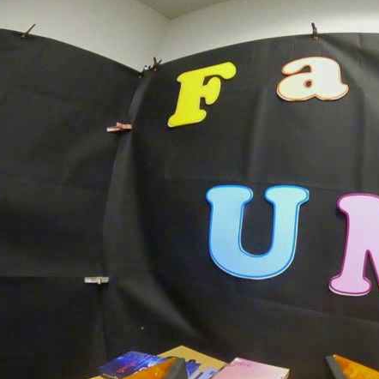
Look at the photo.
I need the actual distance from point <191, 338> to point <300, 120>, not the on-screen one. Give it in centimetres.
93.8 centimeters
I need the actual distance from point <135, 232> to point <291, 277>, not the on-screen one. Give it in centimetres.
66.9 centimeters
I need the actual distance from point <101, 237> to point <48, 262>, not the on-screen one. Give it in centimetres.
27.0 centimeters
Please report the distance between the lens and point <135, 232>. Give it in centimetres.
113.8 centimeters
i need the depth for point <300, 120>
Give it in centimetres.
81.5 centimeters
